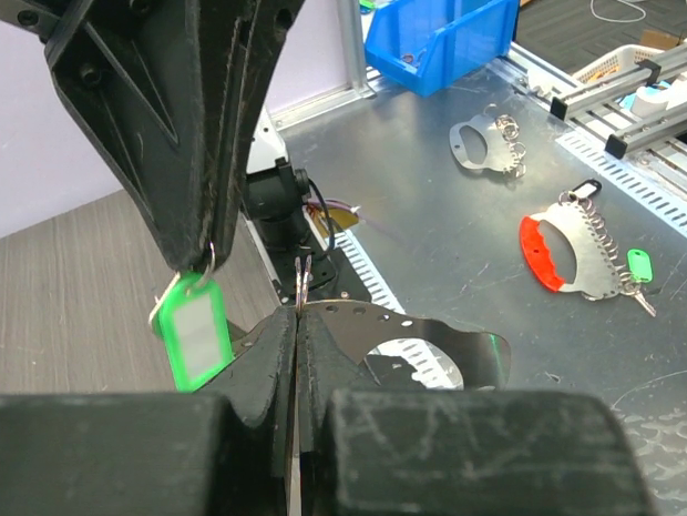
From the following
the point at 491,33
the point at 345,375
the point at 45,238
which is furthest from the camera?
the point at 491,33

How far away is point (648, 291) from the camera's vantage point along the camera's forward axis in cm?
55.4

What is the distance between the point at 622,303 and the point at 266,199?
0.413 meters

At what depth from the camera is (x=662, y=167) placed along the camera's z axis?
0.672m

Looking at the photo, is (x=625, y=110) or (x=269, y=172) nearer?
(x=269, y=172)

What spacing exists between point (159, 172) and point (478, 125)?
71.2 centimetres

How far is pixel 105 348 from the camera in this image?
1.957ft

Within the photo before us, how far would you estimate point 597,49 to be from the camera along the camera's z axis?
2.301 metres

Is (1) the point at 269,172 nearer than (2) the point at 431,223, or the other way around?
(1) the point at 269,172

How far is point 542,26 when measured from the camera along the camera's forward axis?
2520 millimetres

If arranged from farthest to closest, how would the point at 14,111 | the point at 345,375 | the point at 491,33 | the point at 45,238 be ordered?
1. the point at 491,33
2. the point at 45,238
3. the point at 14,111
4. the point at 345,375

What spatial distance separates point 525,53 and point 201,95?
0.909m

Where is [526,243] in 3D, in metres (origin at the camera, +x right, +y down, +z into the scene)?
(0.224, -0.018, 0.611)

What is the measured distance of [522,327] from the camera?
1.789 ft

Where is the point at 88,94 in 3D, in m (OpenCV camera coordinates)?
(-0.082, -0.052, 0.146)

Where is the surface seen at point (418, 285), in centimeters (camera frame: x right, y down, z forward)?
(9.0, 3.4, 59.9)

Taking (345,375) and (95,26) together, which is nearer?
(345,375)

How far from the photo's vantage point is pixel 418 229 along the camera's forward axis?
65.8cm

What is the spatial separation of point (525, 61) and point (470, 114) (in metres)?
0.179

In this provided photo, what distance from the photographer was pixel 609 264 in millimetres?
576

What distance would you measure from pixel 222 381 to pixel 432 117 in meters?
0.787

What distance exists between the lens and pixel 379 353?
54.5cm

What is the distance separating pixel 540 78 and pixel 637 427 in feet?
1.936
